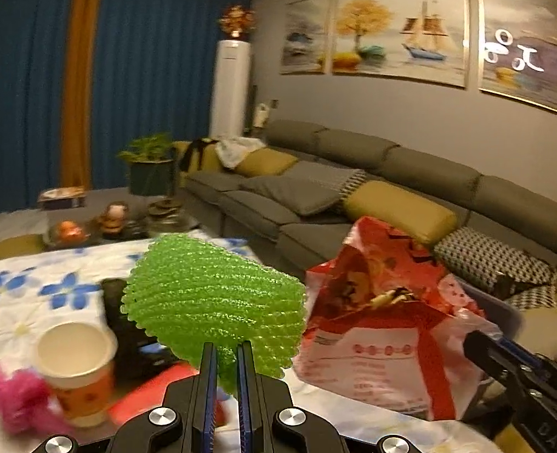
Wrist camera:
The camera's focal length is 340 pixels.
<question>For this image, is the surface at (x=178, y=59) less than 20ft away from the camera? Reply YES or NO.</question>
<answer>YES</answer>
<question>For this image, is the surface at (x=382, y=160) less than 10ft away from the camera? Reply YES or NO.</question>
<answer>YES</answer>
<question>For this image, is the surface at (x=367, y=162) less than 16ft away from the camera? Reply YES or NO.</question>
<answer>YES</answer>
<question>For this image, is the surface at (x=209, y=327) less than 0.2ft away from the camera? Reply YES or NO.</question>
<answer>NO</answer>
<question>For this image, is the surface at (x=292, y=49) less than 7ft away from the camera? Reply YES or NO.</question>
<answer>NO</answer>
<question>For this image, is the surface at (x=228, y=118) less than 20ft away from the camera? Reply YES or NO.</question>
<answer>YES</answer>
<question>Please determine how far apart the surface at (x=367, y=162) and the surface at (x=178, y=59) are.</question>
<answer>7.3ft</answer>
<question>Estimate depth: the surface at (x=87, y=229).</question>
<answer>3.9ft</answer>
